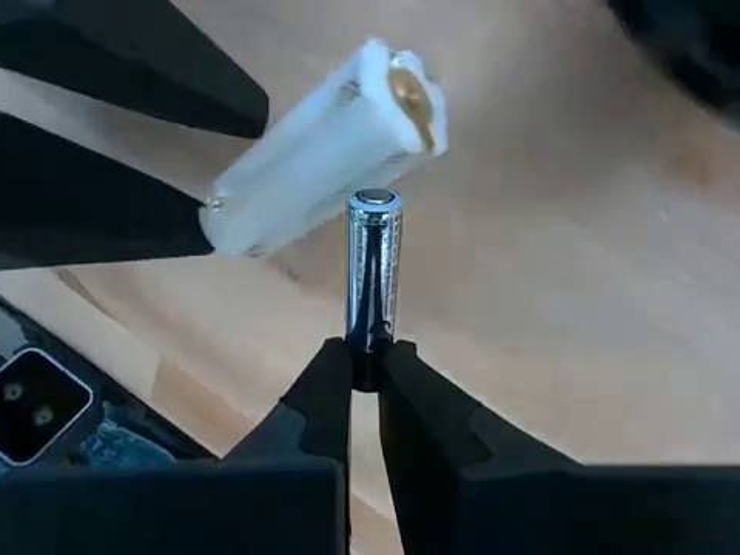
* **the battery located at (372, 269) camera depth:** 0.093 metres.
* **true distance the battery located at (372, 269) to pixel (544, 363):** 0.049 metres.
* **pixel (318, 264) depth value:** 0.127 metres.
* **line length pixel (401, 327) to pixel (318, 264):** 0.026 metres.
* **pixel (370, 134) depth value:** 0.076 metres.
